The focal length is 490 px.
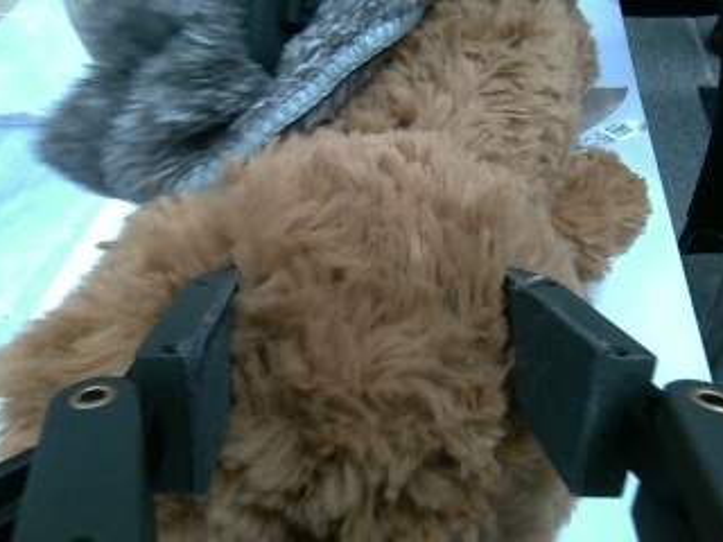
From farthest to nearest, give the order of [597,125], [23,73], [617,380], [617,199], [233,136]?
[23,73] → [597,125] → [617,199] → [233,136] → [617,380]

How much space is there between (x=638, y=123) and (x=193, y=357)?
0.29 meters

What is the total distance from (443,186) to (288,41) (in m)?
0.07

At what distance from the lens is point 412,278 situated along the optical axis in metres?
0.10

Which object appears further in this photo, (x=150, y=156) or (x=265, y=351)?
(x=150, y=156)

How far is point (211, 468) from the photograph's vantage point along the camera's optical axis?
7.7 cm

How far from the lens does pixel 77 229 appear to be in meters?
0.26

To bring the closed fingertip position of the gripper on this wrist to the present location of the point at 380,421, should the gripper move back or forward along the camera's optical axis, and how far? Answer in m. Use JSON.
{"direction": "back", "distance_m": 0.027}

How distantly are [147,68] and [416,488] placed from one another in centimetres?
12.6

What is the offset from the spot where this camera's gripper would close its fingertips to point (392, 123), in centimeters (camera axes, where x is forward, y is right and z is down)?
(3.0, 0.8, -5.1)

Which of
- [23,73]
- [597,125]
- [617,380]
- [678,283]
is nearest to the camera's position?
[617,380]

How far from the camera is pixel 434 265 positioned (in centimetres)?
9.7

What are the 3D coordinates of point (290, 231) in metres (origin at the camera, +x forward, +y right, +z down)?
(0.097, -0.014, -0.008)

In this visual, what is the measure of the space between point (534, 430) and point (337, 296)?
0.04 m

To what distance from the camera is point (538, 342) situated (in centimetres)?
8.9

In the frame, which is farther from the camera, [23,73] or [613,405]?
[23,73]

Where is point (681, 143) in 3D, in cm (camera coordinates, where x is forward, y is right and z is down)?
(118.8, 73.9, -29.7)

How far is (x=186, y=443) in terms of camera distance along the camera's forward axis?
0.226ft

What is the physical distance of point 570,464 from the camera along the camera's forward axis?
80 millimetres

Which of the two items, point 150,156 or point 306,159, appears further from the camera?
point 150,156

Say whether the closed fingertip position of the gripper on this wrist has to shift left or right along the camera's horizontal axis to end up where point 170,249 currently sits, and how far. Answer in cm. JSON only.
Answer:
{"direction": "left", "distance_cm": 4.1}

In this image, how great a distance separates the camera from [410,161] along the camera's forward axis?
0.11 m

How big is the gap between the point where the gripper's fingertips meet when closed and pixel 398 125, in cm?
6.0

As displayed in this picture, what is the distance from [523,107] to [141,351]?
0.13 metres

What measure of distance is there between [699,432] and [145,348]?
0.07 meters

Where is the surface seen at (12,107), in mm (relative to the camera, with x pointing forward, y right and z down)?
(326, -246, -116)

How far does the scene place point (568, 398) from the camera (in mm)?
81
